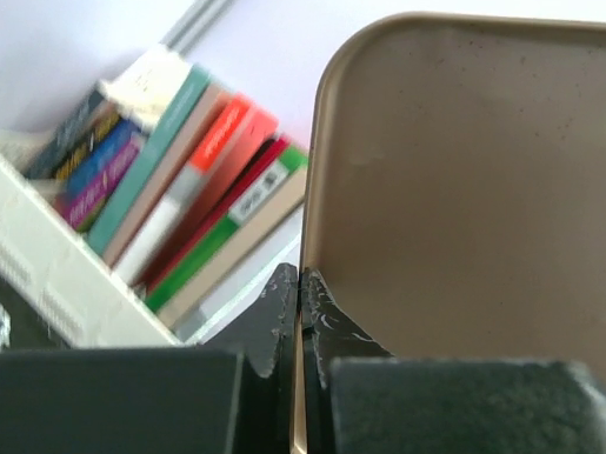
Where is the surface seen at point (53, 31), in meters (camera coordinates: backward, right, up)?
(-0.503, -0.276, 0.217)

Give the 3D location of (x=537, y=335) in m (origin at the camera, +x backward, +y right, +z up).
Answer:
(-0.133, 0.069, -0.032)

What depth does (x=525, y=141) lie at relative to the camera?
0.412 ft

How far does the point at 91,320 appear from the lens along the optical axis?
49.2cm

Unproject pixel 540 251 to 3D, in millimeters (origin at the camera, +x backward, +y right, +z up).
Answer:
(-130, 68, -7)

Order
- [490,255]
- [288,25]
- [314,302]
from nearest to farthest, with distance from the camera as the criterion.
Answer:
1. [314,302]
2. [490,255]
3. [288,25]

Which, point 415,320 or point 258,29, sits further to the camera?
point 258,29

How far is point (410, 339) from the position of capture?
13.9 centimetres

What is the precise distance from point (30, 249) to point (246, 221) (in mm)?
239

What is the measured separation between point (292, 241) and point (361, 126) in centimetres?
34.4

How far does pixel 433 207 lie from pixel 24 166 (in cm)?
58.1

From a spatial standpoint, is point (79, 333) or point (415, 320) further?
point (79, 333)

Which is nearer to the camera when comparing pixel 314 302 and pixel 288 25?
pixel 314 302

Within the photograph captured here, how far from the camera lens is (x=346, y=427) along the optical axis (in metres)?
0.03

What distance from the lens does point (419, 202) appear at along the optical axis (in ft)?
0.43

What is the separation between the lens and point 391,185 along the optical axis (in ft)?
0.42

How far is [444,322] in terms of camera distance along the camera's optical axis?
0.450 ft

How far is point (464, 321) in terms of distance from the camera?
0.14m

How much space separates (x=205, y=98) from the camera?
464 millimetres

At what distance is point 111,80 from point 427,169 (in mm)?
648

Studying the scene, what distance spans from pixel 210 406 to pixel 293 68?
70.2 cm

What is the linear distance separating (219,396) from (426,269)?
10.9 cm

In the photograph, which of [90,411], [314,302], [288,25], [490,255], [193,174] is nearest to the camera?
[90,411]
